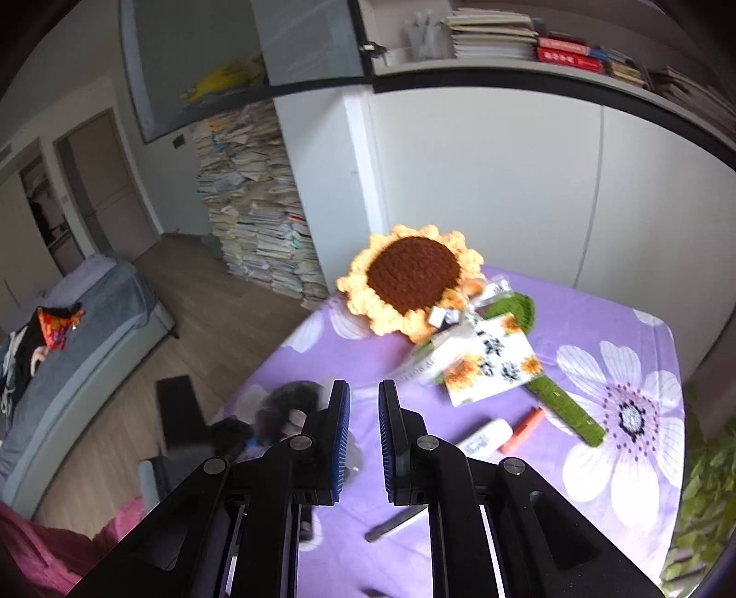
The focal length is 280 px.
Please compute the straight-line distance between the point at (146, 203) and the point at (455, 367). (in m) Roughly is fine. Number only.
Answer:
3.97
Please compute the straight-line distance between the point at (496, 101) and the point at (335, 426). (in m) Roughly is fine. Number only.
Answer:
0.61
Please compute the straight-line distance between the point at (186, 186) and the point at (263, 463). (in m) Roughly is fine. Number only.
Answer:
2.68
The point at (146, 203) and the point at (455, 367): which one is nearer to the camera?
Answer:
point at (455, 367)
